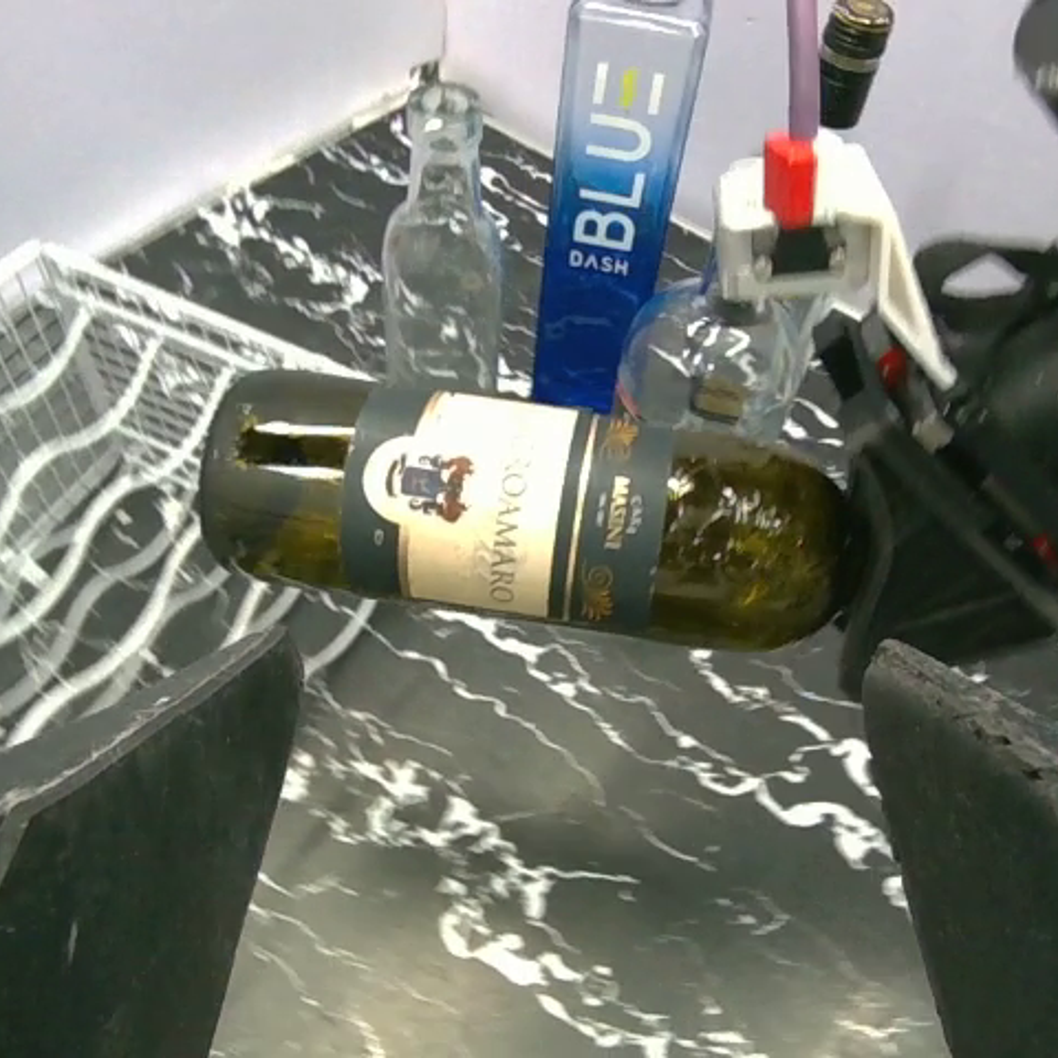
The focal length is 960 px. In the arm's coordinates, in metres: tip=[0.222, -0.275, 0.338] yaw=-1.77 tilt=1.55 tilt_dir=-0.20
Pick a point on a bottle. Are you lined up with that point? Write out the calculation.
Bottle: pixel (466, 501)
Going straight down, the gripper lands at: (463, 1054)
Error right in the image ≈ -0.021 m
Error up in the image ≈ 0.112 m
Image right, in the arm's axes = (cos(yaw), sin(yaw)) = (cos(-1.77), sin(-1.77)) = (-0.198, -0.980)
Image up, in the arm's axes = (-sin(yaw), cos(yaw)) = (0.980, -0.198)
Move = error right × image right + error up × image up = -0.021 × (-0.198, -0.980) + 0.112 × (0.980, -0.198) = (0.114, -0.002) m
Goal = tip + move = (0.222, -0.275) + (0.114, -0.002) = (0.336, -0.277) m
Distance to move = √(0.114² + (-0.002)²) = 0.114 m
Lined up (within 0.02 m)? 0.114 ≥ 0.02, so no
